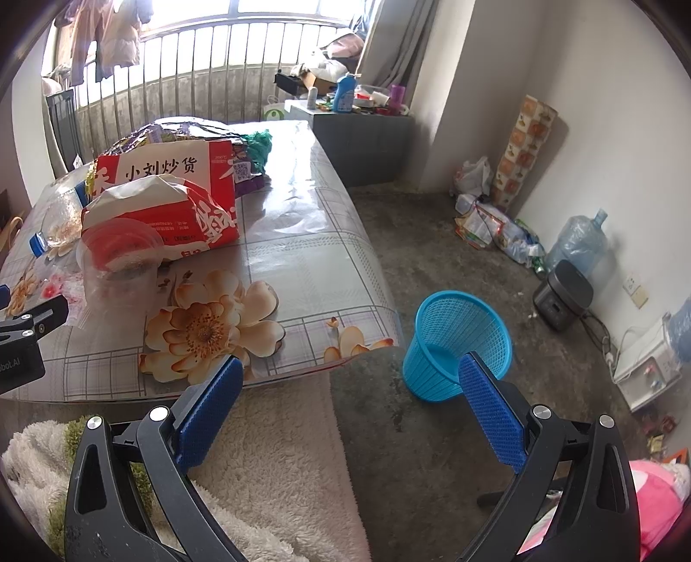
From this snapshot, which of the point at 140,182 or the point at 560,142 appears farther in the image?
the point at 560,142

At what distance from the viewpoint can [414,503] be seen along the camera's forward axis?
45.3 centimetres

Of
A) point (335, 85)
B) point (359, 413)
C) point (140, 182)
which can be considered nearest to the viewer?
point (140, 182)

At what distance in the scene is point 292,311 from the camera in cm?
20.2

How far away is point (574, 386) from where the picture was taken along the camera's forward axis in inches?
28.33

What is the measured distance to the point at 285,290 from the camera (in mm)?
215

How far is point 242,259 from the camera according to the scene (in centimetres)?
22.9

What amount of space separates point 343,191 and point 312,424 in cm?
30.1

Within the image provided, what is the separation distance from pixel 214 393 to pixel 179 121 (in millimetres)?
338

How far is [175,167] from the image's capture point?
0.205 meters

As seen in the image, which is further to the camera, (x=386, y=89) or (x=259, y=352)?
(x=386, y=89)

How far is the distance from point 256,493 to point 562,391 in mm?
1039

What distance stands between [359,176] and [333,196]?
1024 mm

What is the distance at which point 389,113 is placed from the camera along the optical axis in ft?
3.564

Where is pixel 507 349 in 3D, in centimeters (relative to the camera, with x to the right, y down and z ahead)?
(34.7, 14.7, 52.5)

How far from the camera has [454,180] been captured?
4.484 feet

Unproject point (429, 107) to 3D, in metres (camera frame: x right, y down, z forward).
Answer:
(0.382, -0.926, 1.119)

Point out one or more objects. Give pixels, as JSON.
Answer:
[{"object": "blue mesh plastic bin", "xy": [458, 342]}]
